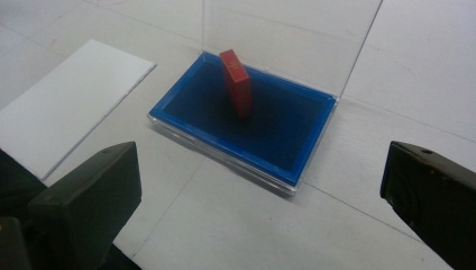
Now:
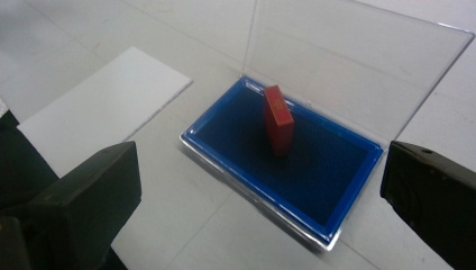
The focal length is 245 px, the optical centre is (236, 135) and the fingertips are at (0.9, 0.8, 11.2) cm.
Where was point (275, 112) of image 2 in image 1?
[232, 72]
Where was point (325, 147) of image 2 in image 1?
[284, 105]
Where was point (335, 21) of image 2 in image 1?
out of view
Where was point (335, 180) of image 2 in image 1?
[295, 131]
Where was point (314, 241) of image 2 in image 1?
[283, 186]
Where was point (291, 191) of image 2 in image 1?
[258, 147]
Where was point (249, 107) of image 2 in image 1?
[212, 79]
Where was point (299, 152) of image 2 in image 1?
[261, 112]
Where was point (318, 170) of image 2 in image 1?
[280, 125]
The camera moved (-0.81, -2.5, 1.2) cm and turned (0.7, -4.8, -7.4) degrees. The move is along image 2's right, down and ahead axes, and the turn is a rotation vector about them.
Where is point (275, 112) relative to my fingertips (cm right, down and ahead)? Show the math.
In image 1: (232, 72)
Lens distortion: small
Without the rotation = (232, 72) rotated by (-0.7, 4.8, 7.4) degrees = (260, 76)
Shift in y = 76 - 112 = -36 px
Pixels from centre = 76 - 135 = -59 px
Depth = (focal length · move down - pixels from centre · move ahead) / shift = (245 · (-2.5) - (-59) · 1.2) / (-36) = (-612.5 - (-70.8)) / (-36) = -541.7 / (-36) = 15.0 cm
Right of the camera = (x - centre x) · depth / focal length = (275 - 236) · 15.0 / 245 = 2.4 cm
Down from the camera = (y - centre y) · depth / focal length = (112 - 135) · 15.0 / 245 = -1.4 cm
Offset = (right, down, depth) - fingertips = (2.4, -1.4, 15.0) - (0.9, 0.8, 11.2) = (1.5, -2.2, 3.8) cm
Would closing now pinch that exact spot? no
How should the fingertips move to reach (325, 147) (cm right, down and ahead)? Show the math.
In image 1: (284, 105)
Lens distortion: small
Without the rotation = (284, 105) rotated by (-0.7, 4.8, 7.4) degrees = (309, 115)
Shift in y = 115 - 147 = -32 px
Pixels from centre = 115 - 135 = -20 px
Depth = (focal length · move down - pixels from centre · move ahead) / shift = (245 · (-2.5) - (-20) · 1.2) / (-32) = (-612.5 - (-24)) / (-32) = -588.5 / (-32) = 18.4 cm
Right of the camera = (x - centre x) · depth / focal length = (325 - 236) · 18.4 / 245 = 6.7 cm
Down from the camera = (y - centre y) · depth / focal length = (147 - 135) · 18.4 / 245 = 0.9 cm
Offset = (right, down, depth) - fingertips = (6.7, 0.9, 18.4) - (0.9, 0.8, 11.2) = (5.8, 0.1, 7.2) cm
Would closing now pinch that exact spot? no
